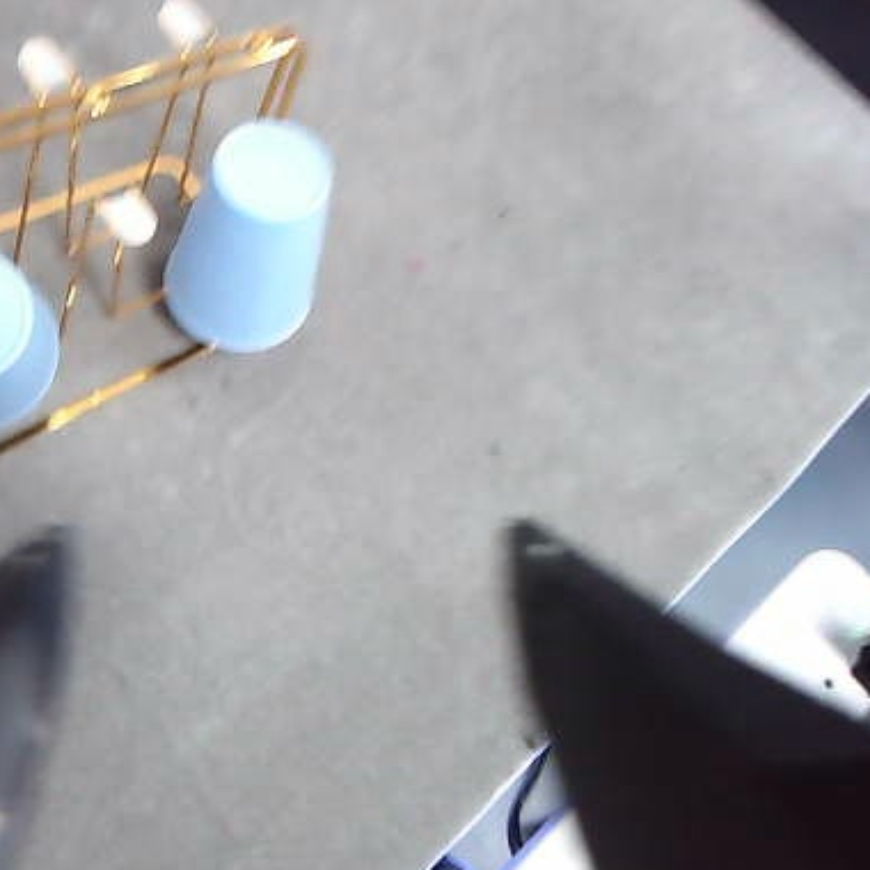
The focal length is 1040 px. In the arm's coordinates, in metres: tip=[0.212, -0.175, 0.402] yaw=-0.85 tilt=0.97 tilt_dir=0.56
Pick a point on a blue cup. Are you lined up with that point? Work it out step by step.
Blue cup: at (248, 252)
Spot straight below the gripper: below the picture
Error right in the picture ≈ 0.041 m
Error up in the picture ≈ 0.262 m
Picture right, in the arm's axes = (cos(yaw), sin(yaw)) = (cos(-0.85), sin(-0.85)) = (0.660, -0.751)
Picture up, in the arm's axes = (-sin(yaw), cos(yaw)) = (0.751, 0.660)
Move = error right * picture right + error up * picture up = 0.041 * (0.660, -0.751) + 0.262 * (0.751, 0.660) = (0.224, 0.142) m
Goal = tip + move = (0.212, -0.175) + (0.224, 0.142) = (0.436, -0.033) m
Distance to move = sqrt(0.224^2 + 0.142^2) = 0.265 m
Lined up (within 0.02 m)? 0.265 >= 0.02, so no
